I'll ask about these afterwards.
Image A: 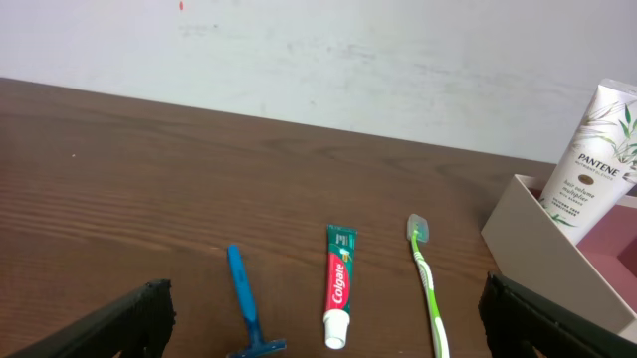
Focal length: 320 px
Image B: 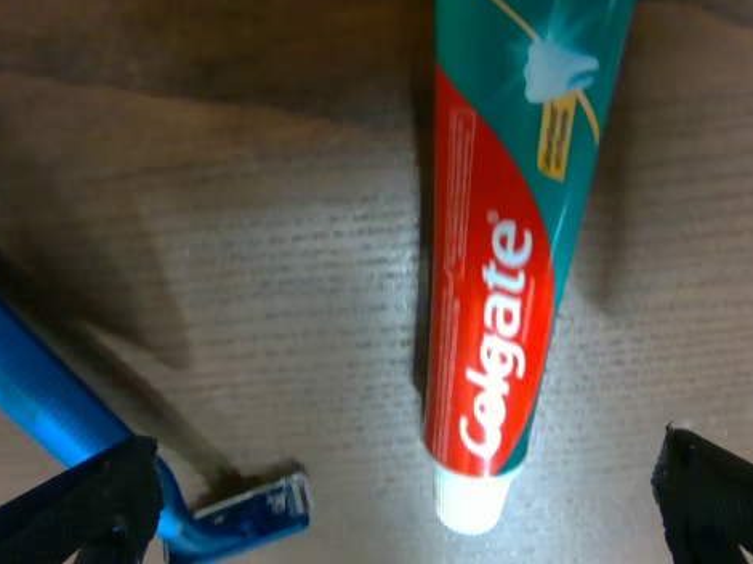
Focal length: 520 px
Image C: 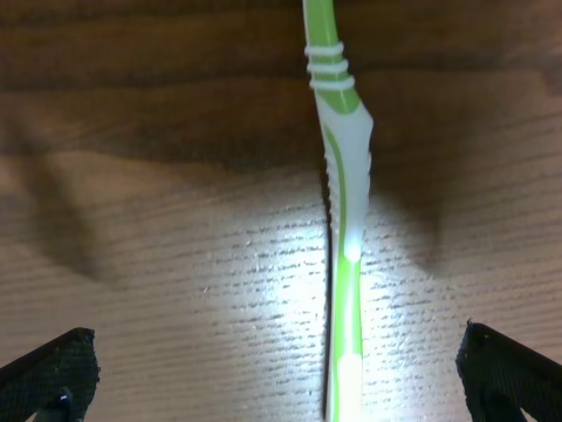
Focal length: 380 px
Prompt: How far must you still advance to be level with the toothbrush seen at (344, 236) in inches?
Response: 0.6

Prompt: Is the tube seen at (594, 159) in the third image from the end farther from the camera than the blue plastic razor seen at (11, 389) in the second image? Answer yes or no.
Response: Yes.

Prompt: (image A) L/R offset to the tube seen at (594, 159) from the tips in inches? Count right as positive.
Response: 10.0

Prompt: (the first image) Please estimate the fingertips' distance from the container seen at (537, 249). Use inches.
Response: 12.0

